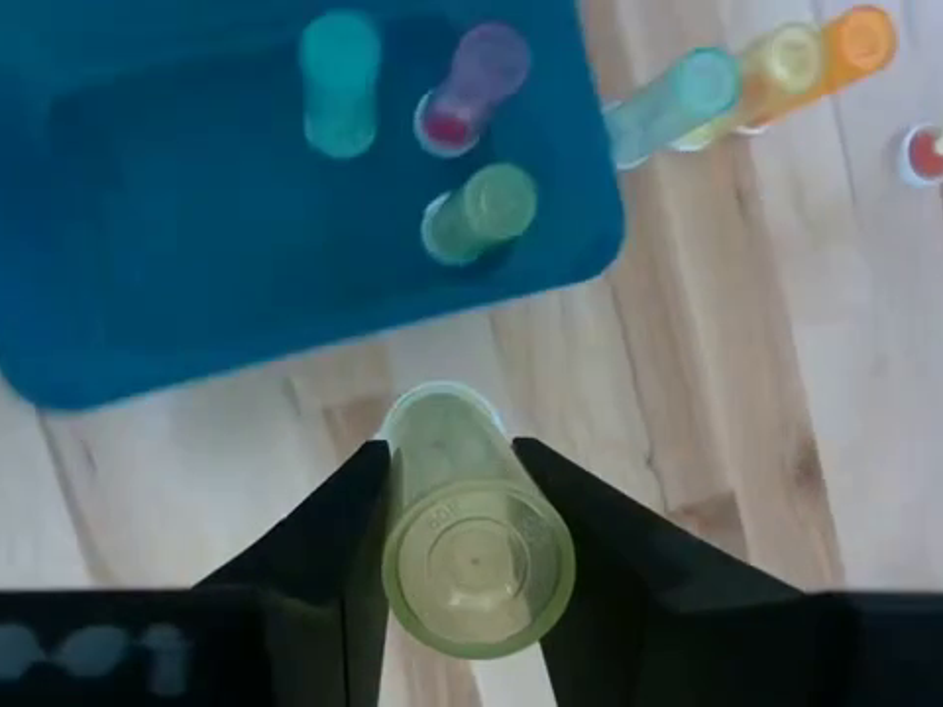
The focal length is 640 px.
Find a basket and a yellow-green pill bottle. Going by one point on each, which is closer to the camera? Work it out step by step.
Basket: at (122, 217), depth ~ 23.2 cm
Yellow-green pill bottle: at (460, 515), depth ~ 7.6 cm
Comparison: 7.6 < 23.2
Answer: yellow-green pill bottle
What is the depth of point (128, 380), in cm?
18.6
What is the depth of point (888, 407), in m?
0.28
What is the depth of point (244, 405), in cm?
24.2
